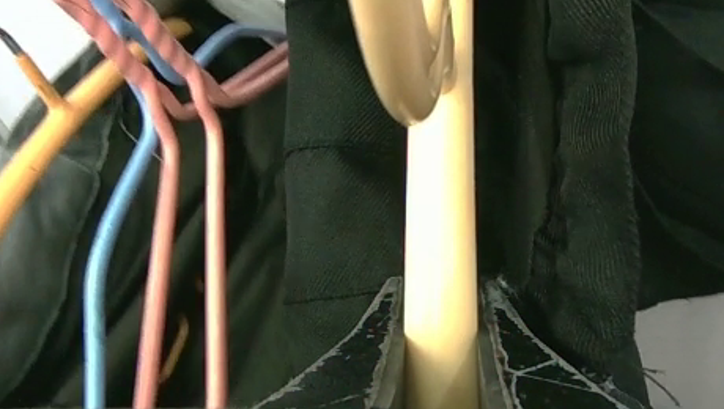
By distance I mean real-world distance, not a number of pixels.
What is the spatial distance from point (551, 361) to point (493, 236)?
0.235 ft

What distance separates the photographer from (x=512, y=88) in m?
0.16

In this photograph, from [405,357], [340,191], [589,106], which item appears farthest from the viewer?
[340,191]

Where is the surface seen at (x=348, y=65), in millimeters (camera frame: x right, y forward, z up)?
(-3, 170, 34)

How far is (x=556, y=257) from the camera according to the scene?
0.14 meters

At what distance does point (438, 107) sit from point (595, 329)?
5.6cm

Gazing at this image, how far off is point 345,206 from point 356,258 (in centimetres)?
1.3

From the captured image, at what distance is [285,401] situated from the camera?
0.08m

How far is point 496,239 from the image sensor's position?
0.16 metres

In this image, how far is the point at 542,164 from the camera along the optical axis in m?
0.15

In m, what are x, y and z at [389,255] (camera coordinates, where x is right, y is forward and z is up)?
(0.007, 0.165, -0.012)

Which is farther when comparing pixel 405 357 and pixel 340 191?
pixel 340 191

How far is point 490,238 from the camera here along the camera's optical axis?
163 millimetres

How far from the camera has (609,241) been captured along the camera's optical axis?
13.6 centimetres

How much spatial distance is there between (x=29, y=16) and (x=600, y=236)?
0.67m

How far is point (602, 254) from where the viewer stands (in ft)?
0.45
